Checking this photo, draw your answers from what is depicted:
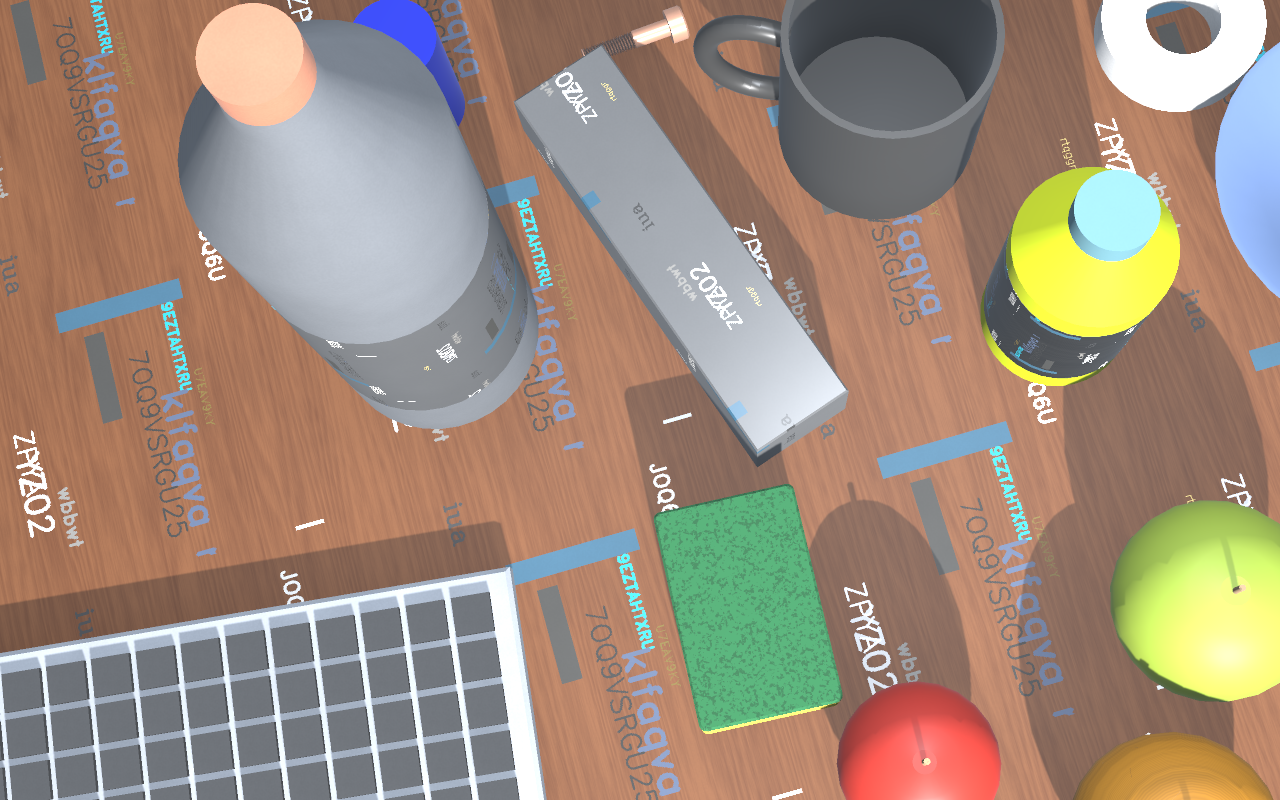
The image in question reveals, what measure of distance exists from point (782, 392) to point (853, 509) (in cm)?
6.4

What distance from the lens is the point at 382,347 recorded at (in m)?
0.668

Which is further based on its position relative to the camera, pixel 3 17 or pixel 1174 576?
pixel 3 17

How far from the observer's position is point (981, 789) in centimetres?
71.9

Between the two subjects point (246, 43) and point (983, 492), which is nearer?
point (246, 43)

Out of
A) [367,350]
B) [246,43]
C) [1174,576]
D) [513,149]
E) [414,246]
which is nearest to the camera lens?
[246,43]

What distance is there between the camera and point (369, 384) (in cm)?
73.3

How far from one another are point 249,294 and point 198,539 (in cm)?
11.0

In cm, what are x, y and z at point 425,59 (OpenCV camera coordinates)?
(-8.7, -13.8, 76.6)

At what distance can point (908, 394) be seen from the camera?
80.3 cm

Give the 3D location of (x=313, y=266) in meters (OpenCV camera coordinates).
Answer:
(-0.100, -0.041, 0.579)

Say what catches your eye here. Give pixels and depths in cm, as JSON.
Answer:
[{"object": "bolt", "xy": [649, 33], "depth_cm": 83.2}, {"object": "mug", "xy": [871, 88], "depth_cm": 82.8}]

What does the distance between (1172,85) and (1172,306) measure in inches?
3.70

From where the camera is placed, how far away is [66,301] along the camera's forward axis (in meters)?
0.835

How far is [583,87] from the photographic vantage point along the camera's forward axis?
0.801 metres

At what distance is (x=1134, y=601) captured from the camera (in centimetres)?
72.5

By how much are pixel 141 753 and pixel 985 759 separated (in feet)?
1.121

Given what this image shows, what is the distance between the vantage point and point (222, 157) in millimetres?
555
